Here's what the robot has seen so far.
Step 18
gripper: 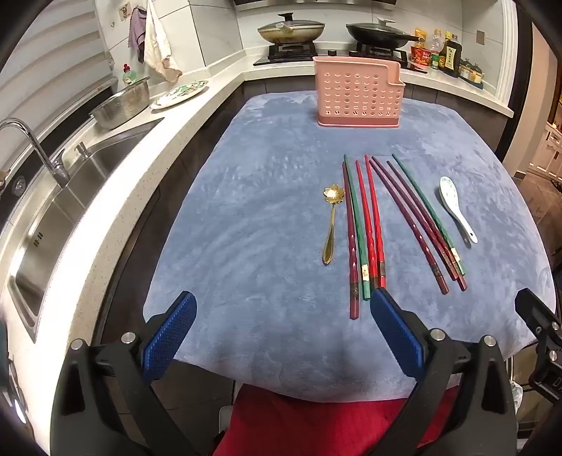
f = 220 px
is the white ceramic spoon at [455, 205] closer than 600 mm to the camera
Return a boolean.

true

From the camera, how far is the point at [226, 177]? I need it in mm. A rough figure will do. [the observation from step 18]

351

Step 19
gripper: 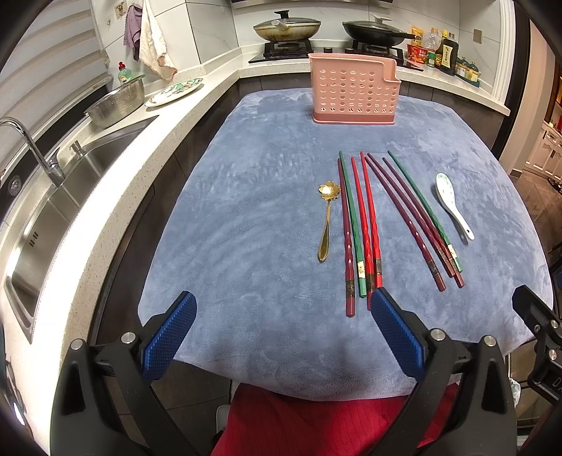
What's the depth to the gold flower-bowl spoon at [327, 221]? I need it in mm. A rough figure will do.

265

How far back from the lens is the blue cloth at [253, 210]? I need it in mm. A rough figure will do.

289

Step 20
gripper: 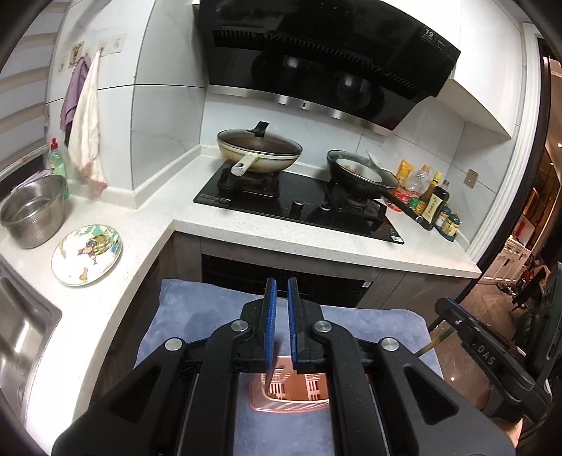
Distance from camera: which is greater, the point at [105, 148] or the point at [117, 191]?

point at [117, 191]

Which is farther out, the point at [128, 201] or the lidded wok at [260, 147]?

lidded wok at [260, 147]

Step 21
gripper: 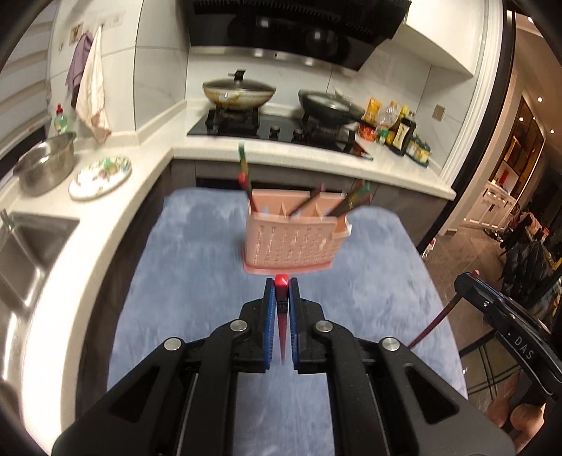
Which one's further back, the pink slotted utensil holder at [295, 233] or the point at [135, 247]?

point at [135, 247]

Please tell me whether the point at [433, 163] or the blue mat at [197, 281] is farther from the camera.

point at [433, 163]

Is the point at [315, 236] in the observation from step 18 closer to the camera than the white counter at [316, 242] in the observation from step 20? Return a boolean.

true

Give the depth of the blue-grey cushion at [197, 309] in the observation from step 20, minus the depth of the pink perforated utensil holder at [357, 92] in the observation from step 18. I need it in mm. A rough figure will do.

71

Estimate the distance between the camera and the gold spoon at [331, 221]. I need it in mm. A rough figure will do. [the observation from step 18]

269

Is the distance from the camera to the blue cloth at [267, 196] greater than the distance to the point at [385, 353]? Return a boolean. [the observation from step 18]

true

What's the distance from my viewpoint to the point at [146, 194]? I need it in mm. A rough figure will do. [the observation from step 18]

298

